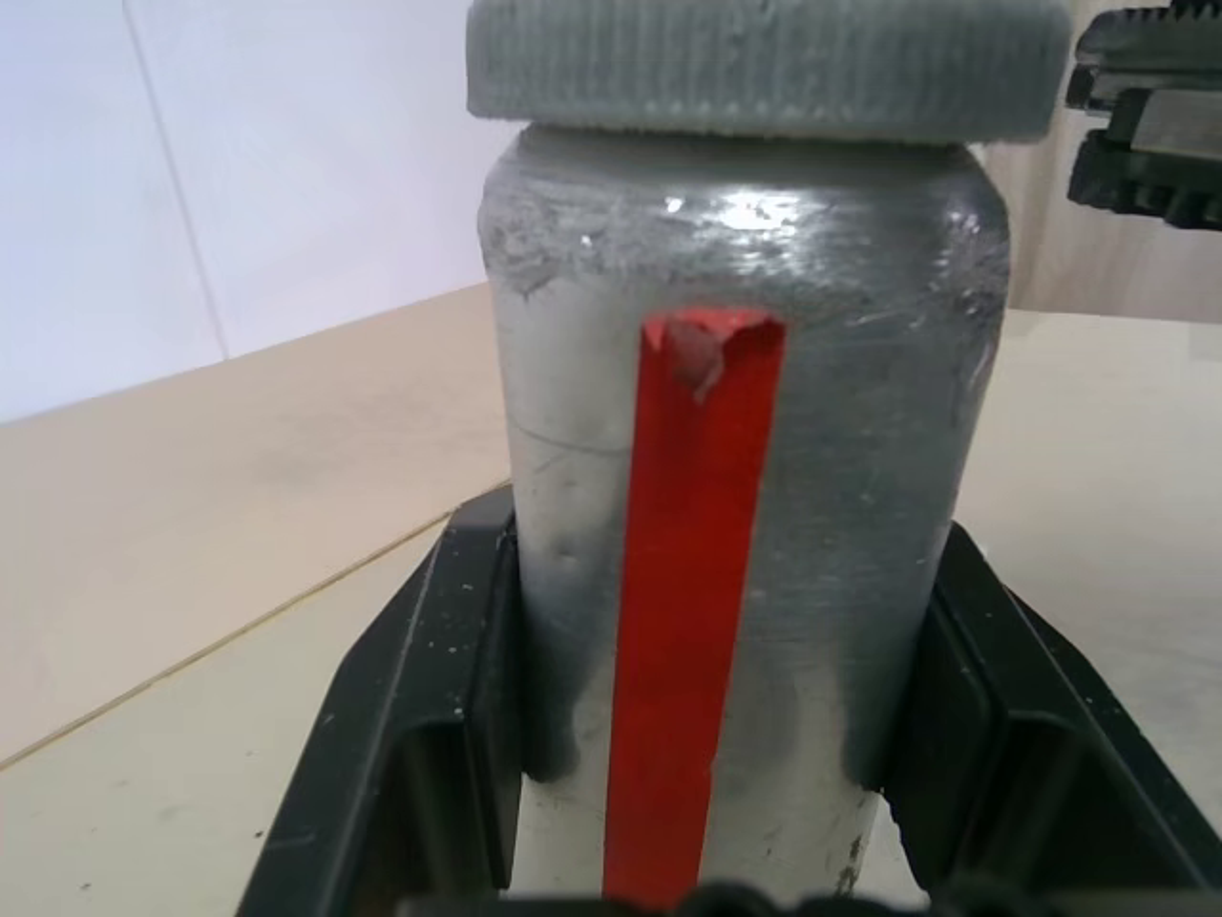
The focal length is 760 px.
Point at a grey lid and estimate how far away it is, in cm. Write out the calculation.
Location: (923, 71)
Endpoints: (468, 70), (1062, 70)
Size in pixels = 1062 - 468 = 594 px
Real size ≈ 4.5 cm
Depth = focal length × real size / size in pixels = 760 × 4.5 / 594 = 5.8 cm
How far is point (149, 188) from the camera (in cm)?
58.9
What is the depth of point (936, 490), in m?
0.06
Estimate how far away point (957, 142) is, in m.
0.06
